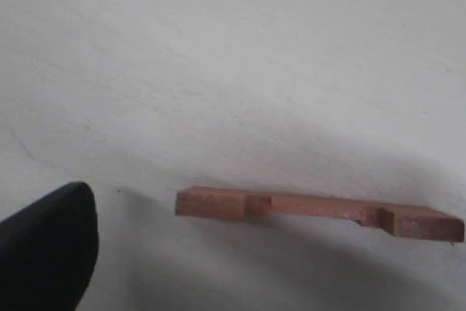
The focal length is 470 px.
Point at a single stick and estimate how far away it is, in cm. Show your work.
Location: (319, 210)
Edges: (176, 198), (464, 226)
Span in pixels = √((464 - 176)² + (226 - 198)²) = 289 px
Actual span ≈ 7.5 cm
Distance from the camera = focal length · actual span / span in pixels = 470 · 7.5 / 289 = 12.2 cm
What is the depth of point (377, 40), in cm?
15.7
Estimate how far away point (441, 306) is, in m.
0.143
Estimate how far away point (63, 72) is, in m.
0.156
